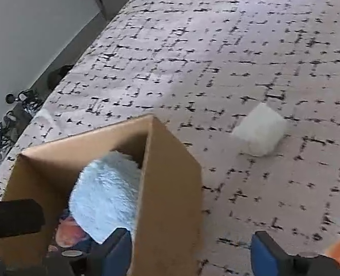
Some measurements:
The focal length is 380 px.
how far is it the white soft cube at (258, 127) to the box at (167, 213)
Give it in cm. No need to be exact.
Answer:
I'd say 12 cm.
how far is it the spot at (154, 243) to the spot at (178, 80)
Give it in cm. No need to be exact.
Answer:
I'd say 27 cm.
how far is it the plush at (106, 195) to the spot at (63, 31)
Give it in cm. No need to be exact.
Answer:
I'd say 153 cm.
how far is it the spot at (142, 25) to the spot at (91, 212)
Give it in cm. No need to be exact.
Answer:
I'd say 39 cm.
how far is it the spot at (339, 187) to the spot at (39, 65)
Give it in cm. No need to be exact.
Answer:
I'd say 151 cm.
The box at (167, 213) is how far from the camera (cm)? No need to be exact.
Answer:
It's 25 cm away.
